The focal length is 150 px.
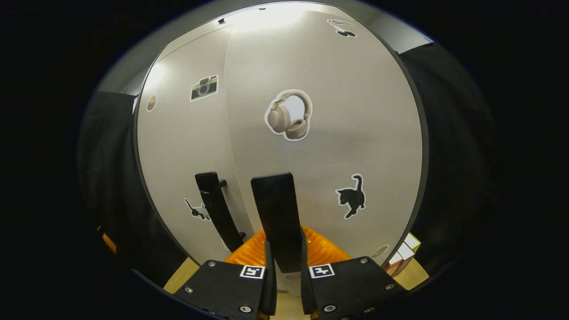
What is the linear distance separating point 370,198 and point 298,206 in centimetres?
8.8

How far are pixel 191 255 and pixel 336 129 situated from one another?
21.15 inches

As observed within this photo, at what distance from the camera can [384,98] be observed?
0.385 feet

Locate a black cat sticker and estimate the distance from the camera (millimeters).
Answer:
[350,197], 145 millimeters

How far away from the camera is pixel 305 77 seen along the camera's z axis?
0.393ft

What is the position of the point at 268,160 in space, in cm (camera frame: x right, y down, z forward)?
(-1.7, -0.3, 14.0)

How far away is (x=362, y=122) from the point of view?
4.98 inches

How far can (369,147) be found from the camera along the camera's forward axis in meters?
0.132

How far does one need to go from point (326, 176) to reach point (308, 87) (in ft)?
0.341

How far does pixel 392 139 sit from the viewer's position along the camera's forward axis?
5.02 inches

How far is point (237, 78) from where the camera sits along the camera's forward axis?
12.2 centimetres

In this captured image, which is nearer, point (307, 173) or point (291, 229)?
point (291, 229)

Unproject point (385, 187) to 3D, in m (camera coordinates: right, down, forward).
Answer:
(0.122, 0.033, 0.140)

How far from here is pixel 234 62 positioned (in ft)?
0.385

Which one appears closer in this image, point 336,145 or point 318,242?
point 318,242

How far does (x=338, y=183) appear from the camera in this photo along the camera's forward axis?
0.466 ft

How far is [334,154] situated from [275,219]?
0.290ft
